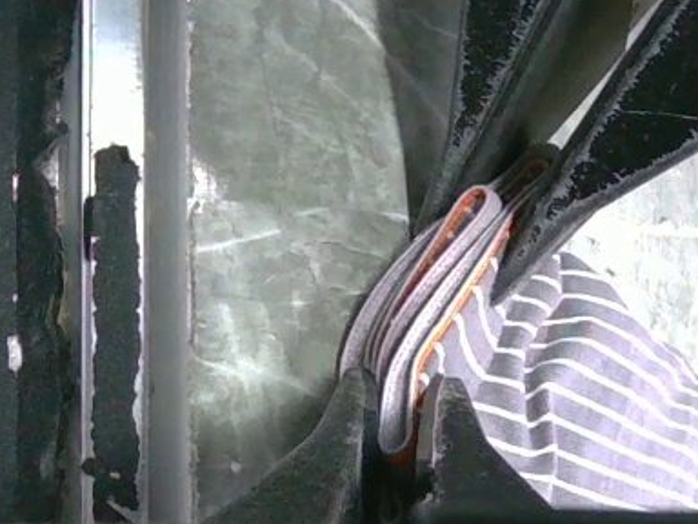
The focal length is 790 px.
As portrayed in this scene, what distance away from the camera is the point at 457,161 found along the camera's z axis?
151 mm

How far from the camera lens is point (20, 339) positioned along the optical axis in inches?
4.71

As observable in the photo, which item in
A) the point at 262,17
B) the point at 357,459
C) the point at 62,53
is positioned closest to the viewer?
the point at 357,459

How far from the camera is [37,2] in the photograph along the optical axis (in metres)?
0.122

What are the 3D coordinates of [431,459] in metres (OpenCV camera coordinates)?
(0.011, 0.025, 0.100)

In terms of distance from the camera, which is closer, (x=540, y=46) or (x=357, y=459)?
(x=357, y=459)

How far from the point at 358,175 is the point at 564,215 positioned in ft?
0.138

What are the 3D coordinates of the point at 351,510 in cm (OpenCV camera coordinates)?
(0.0, 2.6, 8.3)

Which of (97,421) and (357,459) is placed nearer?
(357,459)

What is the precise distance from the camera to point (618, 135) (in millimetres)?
126

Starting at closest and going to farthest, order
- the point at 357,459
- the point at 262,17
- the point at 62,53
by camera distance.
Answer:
the point at 357,459
the point at 62,53
the point at 262,17

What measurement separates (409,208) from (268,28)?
4.6 centimetres

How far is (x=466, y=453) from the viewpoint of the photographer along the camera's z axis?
3.93 inches

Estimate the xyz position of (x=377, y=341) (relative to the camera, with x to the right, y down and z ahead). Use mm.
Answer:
(6, 15, 148)

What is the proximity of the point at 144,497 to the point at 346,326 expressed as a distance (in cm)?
4.9

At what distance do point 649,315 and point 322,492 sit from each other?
167 millimetres

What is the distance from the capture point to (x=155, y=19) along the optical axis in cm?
13.4

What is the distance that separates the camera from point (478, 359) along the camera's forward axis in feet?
0.543

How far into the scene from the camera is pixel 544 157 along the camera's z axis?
15.4 centimetres

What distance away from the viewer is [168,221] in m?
0.135

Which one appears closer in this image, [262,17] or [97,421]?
[97,421]

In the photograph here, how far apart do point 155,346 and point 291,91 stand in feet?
0.173

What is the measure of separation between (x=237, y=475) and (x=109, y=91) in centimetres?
6.8
